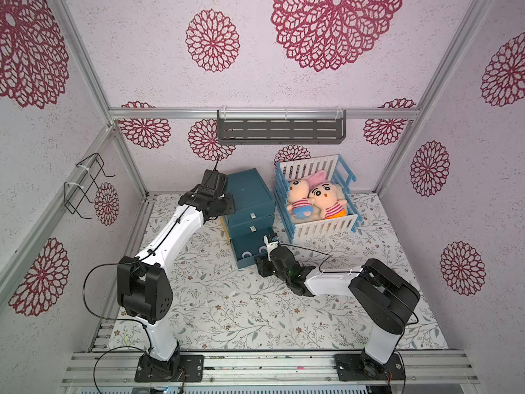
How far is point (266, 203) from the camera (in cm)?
90.8
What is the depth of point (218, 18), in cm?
74.1
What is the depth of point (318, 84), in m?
0.891
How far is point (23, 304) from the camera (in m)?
0.613
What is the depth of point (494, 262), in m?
0.690
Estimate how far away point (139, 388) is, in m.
0.732
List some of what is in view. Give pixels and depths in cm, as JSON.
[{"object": "aluminium base rail", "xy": [343, 367], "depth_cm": 75.4}, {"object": "plush doll orange striped shirt", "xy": [324, 196], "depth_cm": 102.5}, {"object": "plush doll blue striped shirt", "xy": [303, 209], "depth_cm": 105.6}]
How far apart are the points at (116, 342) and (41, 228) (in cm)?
42.9
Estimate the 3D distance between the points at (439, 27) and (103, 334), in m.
1.472
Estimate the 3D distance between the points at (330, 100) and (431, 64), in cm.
34.1
